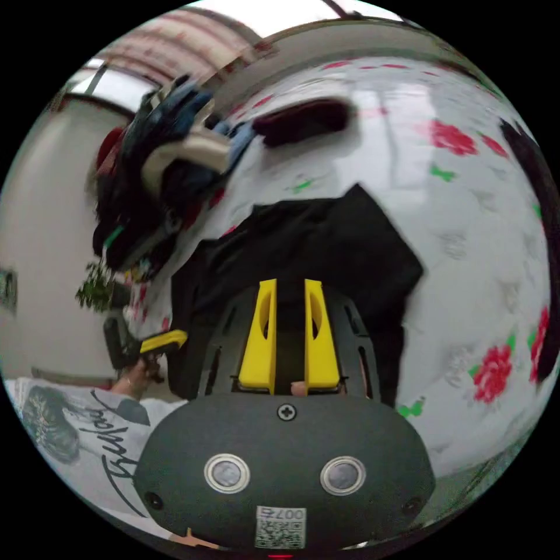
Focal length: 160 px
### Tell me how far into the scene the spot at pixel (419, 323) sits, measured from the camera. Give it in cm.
Looks like 14.3 centimetres.

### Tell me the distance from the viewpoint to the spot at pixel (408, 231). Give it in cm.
Close to 16.5 centimetres.

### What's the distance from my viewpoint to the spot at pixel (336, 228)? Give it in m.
0.207 metres.

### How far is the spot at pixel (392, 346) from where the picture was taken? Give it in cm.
About 15.1 centimetres.

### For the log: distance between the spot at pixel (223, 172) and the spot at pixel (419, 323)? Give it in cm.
Around 52.7 centimetres.

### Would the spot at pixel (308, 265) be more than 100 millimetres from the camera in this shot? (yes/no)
Yes.

